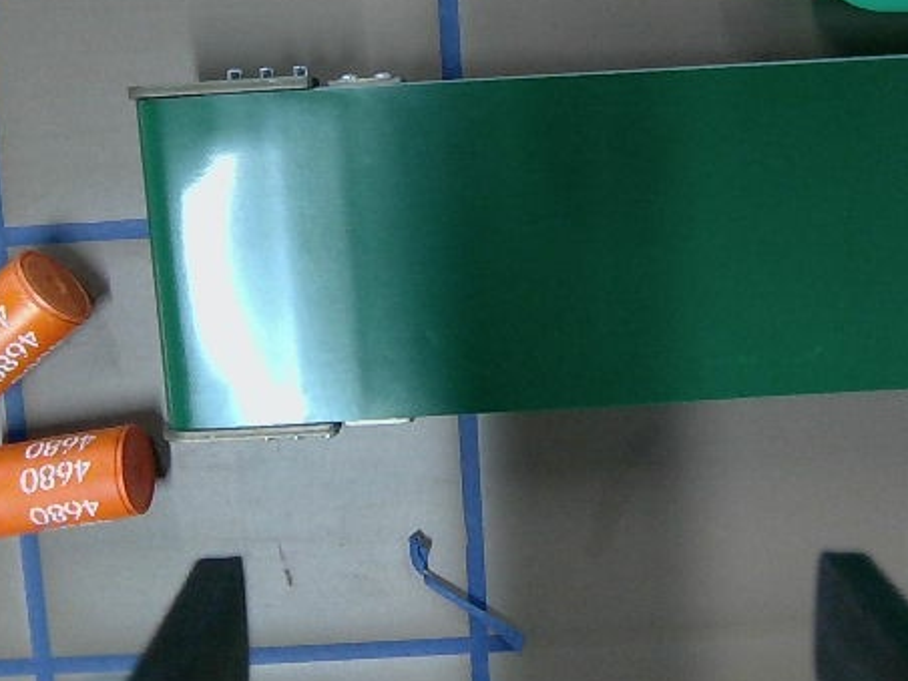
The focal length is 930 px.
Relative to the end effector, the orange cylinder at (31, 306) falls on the left.
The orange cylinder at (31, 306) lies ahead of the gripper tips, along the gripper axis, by 28.0 cm.
